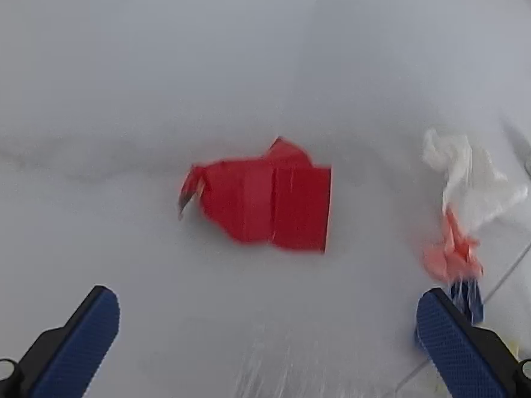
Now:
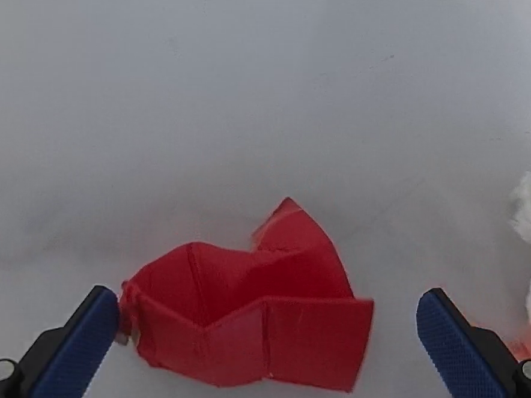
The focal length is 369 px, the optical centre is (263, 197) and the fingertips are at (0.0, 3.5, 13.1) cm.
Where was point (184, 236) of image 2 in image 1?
[217, 158]
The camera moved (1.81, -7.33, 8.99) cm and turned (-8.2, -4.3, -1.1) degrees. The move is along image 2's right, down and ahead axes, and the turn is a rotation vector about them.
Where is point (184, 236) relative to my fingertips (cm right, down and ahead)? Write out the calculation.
Match in image 1: (217, 158)
Lens distortion: small
With the camera's turn undone = (217, 158) rotated by (8.2, 4.3, 1.1) degrees = (245, 103)
Shift in y = 103 - 236 = -133 px
Pixels from centre = 103 - 197 = -94 px
Depth = (focal length * move down - pixels from centre * move ahead) / shift = (369 * (-7.33) - (-94) * 8.99) / (-133) = (-2704.77 - (-845.06)) / (-133) = -1859.71 / (-133) = 14.0 cm
Right of the camera = (x - centre x) * depth / focal length = (184 - 263) * 14.0 / 369 = -3.0 cm
Down from the camera = (y - centre y) * depth / focal length = (236 - 197) * 14.0 / 369 = 1.5 cm
From the fingertips = (right, down, depth) - fingertips = (-3.0, 1.5, 14.0) - (0.0, 3.5, 13.1) = (-3.0, -2.0, 0.9) cm
Would closing now pinch that exact spot? maybe
